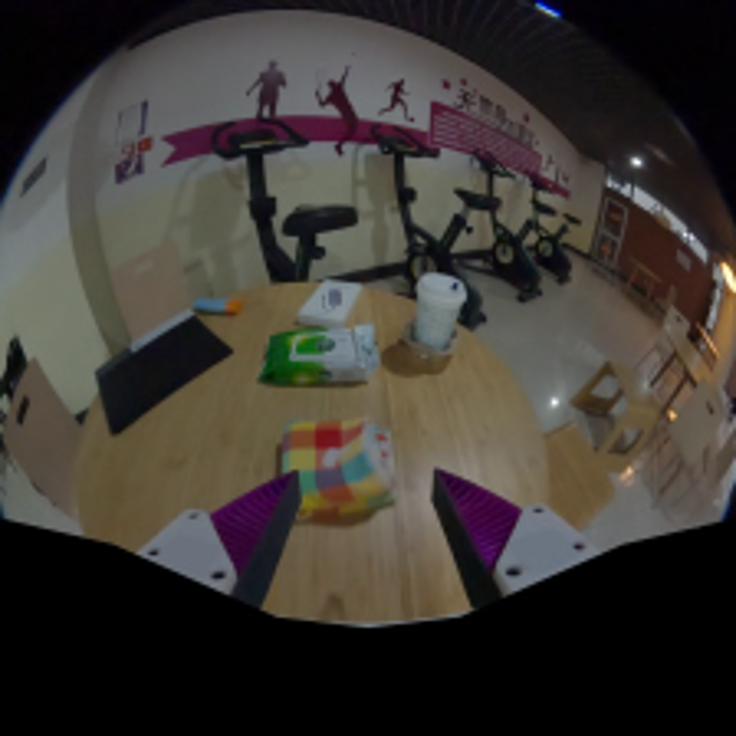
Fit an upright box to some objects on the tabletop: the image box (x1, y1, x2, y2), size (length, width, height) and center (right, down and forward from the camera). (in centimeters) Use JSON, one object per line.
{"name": "colorful checkered cloth", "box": [283, 421, 394, 519], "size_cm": [12.5, 11.9, 6.9], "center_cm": [-4.6, 12.1, 34.4]}

